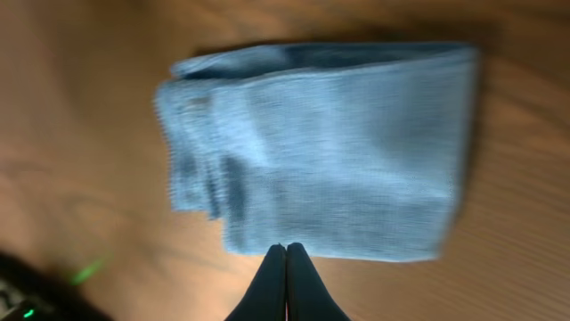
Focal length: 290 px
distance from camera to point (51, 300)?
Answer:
393 millimetres
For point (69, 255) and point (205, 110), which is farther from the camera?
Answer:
Point (69, 255)
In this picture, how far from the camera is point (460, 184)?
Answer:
158 millimetres
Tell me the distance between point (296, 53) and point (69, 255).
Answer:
375 millimetres
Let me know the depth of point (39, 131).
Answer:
283 millimetres
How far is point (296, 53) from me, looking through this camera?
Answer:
160 millimetres
